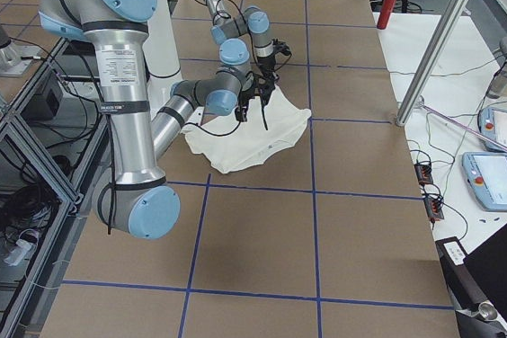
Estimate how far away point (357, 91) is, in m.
1.572
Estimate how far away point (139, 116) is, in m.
0.645
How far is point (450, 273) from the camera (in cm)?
110.1
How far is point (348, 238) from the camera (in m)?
1.121
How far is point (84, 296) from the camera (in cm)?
100.8
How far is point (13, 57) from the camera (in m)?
1.702
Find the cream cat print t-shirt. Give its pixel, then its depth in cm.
(226, 145), 134.7 cm
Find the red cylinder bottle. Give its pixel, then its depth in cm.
(384, 17), 205.6 cm
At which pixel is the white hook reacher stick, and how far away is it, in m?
(422, 102), 1.667 m
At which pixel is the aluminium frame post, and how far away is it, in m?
(458, 1), 1.021 m
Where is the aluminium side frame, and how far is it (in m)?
(28, 156), 1.735 m
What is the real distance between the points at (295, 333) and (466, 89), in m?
1.598
